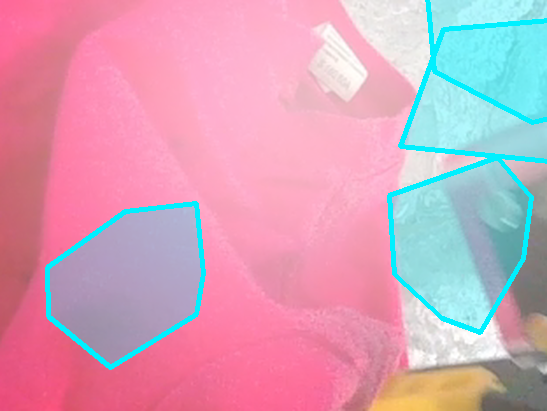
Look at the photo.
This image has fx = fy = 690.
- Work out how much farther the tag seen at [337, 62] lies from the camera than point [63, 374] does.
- 0.122 m.
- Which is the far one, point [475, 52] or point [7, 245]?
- Looks like point [475, 52].
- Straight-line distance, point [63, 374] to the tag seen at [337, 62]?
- Best guess: 0.161 m.
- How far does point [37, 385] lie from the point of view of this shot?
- Its depth is about 0.133 m.
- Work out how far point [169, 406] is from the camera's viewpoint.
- Point [169, 406] sits about 0.102 m away.
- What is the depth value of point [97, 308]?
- Maybe 0.127 m.
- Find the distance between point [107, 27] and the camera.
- Roughly 0.199 m.
